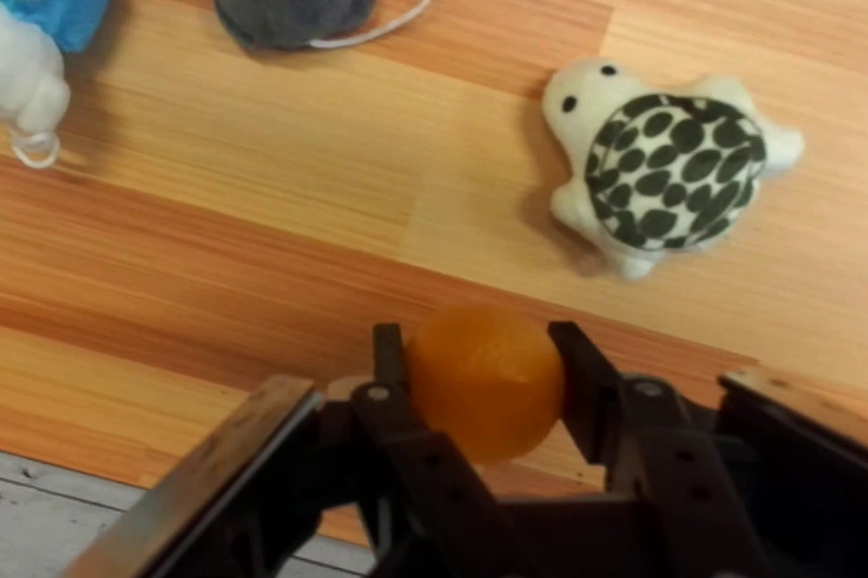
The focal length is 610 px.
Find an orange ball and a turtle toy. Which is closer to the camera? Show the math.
Orange ball: at (486, 384), depth ≈ 14.4 cm
Turtle toy: at (675, 168), depth ≈ 16.5 cm
Depths: 14.4 < 16.5
Closer to the camera: orange ball
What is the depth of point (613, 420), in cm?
12.9
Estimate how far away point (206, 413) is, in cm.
23.0
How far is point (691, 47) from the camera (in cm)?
18.6
